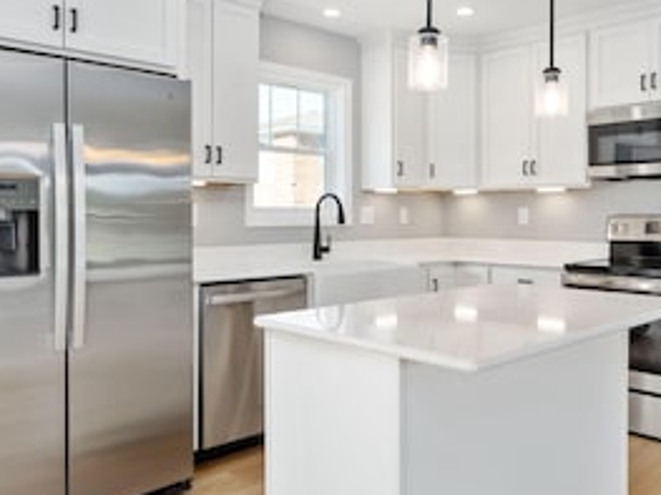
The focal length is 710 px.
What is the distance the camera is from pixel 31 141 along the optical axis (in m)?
2.67

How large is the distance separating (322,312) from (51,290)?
3.73 ft

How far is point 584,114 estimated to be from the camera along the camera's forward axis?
4219 millimetres

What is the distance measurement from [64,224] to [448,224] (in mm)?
3301

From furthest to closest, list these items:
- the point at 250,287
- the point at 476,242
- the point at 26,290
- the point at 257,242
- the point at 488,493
the point at 476,242 → the point at 257,242 → the point at 250,287 → the point at 26,290 → the point at 488,493

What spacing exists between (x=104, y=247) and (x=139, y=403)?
2.14 feet

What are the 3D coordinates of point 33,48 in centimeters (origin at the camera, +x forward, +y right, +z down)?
(281, -113, -77)

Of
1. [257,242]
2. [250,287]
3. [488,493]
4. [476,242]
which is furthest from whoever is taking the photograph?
[476,242]

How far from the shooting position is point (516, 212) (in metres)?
5.00

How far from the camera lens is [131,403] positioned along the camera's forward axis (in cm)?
295

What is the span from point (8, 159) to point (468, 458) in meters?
1.90

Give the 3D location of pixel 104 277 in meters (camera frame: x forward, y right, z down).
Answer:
(2.84, -0.86, 0.11)

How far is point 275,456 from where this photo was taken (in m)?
2.17

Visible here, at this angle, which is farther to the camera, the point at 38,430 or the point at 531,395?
the point at 38,430

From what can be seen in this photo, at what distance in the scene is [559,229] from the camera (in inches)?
186

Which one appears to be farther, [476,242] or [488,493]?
[476,242]

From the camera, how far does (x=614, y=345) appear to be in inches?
98.1

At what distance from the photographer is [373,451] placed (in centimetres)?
180

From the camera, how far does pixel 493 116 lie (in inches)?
188

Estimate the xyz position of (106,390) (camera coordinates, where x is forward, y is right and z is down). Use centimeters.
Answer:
(288, -86, 55)

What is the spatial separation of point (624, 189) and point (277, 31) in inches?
94.6

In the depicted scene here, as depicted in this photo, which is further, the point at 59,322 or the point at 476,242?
the point at 476,242

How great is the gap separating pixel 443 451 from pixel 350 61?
3.44m
